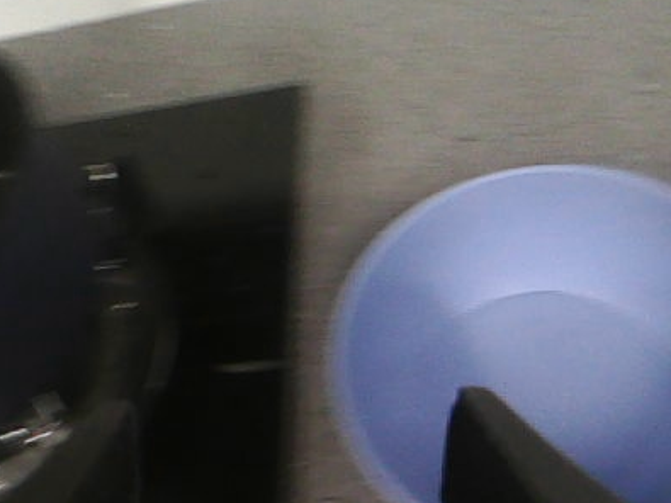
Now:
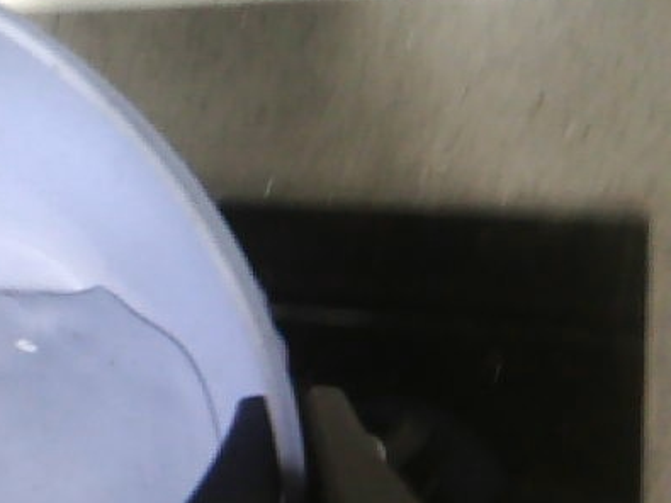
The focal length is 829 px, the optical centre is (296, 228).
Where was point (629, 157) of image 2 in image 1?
[302, 58]
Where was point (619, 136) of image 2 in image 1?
[296, 49]
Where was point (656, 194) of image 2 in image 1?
[319, 74]
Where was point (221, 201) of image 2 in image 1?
[35, 134]
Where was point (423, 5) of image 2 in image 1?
[177, 5]
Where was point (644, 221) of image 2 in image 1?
[311, 89]
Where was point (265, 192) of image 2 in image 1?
[66, 123]
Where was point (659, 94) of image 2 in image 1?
[320, 24]
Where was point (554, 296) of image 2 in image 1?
[255, 136]
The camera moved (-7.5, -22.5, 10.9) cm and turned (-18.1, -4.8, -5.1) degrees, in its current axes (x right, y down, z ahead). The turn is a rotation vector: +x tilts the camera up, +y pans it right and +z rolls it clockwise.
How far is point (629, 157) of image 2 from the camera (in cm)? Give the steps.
In image 1: (302, 58)
Lens distortion: small
Corrected for the turn = (302, 58) rotated by (18.1, 4.8, 5.1) degrees = (407, -241)
Shift in y = -241 - 157 = -398 px
Pixels from centre = -241 - 228 = -469 px
Depth = (focal length · move down - pixels from centre · move ahead) / shift = (829 · (-22.5) - (-469) · 10.9) / (-398) = (-18652.5 - (-5112.1)) / (-398) = -13540.4 / (-398) = 34.0 cm
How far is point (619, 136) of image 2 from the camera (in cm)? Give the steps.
In image 1: (296, 49)
Lens distortion: small
Corrected for the turn = (296, 49) rotated by (18.1, 4.8, 5.1) degrees = (402, -253)
Shift in y = -253 - 136 = -389 px
Pixels from centre = -253 - 228 = -481 px
Depth = (focal length · move down - pixels from centre · move ahead) / shift = (829 · (-22.5) - (-481) · 10.9) / (-389) = (-18652.5 - (-5242.9)) / (-389) = -13409.6 / (-389) = 34.5 cm
